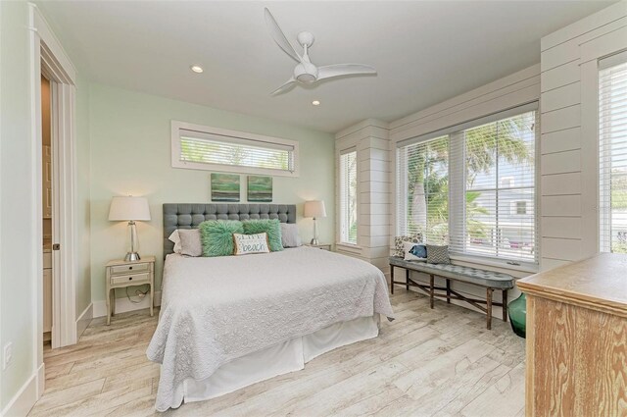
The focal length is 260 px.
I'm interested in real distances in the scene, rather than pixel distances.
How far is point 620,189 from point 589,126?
1.82ft

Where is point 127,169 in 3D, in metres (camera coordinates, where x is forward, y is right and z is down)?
(3.29, -2.38, -0.50)

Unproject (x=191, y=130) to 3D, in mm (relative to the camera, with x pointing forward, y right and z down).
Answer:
(3707, -1764, -1134)

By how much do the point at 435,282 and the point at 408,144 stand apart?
85.7 inches

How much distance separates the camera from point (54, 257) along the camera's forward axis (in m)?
2.35

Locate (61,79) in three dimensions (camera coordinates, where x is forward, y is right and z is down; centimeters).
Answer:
(238, -234, -119)

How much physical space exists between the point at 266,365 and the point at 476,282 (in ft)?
7.77

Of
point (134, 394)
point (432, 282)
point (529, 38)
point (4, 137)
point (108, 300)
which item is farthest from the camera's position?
point (432, 282)

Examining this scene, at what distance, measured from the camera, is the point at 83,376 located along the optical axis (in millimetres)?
1966

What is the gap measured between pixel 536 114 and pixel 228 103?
148 inches

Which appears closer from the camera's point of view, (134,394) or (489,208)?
(134,394)

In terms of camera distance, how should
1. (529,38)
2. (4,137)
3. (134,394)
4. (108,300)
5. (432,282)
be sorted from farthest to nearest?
(432,282)
(108,300)
(529,38)
(134,394)
(4,137)

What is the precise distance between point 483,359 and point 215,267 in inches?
100

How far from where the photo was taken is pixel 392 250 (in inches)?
173

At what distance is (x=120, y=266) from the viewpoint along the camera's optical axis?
293cm

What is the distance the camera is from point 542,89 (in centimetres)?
237

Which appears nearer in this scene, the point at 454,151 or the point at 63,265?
the point at 63,265

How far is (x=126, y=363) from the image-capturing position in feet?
7.00

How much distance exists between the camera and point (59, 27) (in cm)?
212

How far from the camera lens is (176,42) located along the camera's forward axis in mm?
2324

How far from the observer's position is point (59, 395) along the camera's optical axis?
1757mm

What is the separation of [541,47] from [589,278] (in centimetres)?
246
